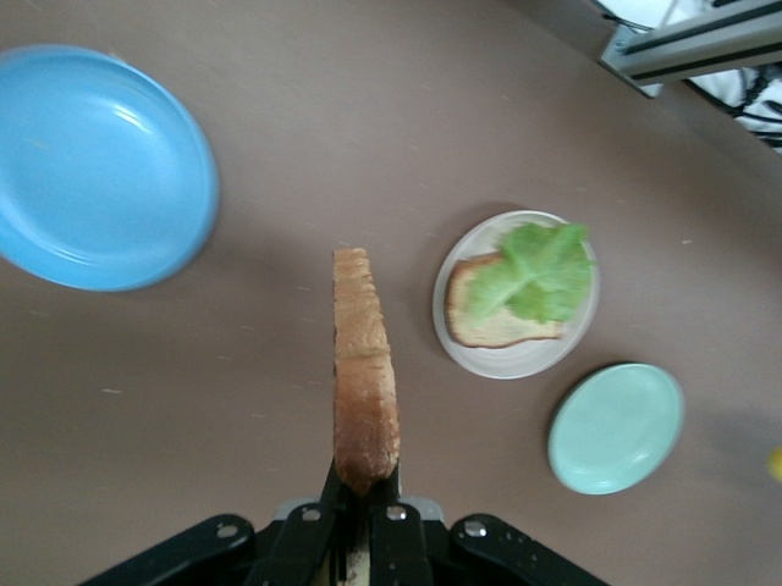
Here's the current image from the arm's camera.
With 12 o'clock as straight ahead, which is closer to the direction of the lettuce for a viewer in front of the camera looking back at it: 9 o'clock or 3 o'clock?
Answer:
9 o'clock.
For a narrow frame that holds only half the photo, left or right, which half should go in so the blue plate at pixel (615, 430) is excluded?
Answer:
Left.
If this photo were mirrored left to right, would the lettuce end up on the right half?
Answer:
No.
